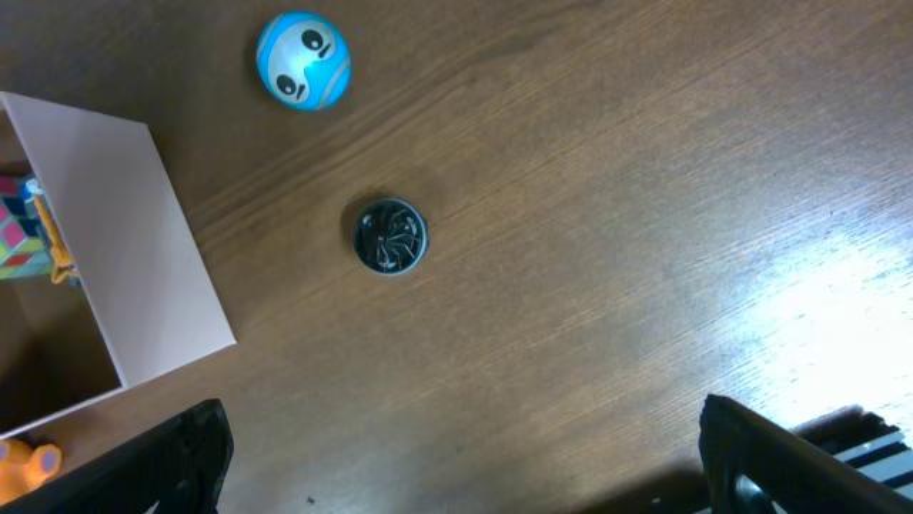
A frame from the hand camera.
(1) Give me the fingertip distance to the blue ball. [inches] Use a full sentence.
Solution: The straight-line distance between the gripper tips and the blue ball is 10.2 inches.
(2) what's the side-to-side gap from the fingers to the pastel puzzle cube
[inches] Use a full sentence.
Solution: I need to move sideways to line up with the pastel puzzle cube, and the move is 12.3 inches left.
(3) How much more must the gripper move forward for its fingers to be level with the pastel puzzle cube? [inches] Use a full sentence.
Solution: The remaining forward travel before the fingers are even with the pastel puzzle cube is 9.0 inches.
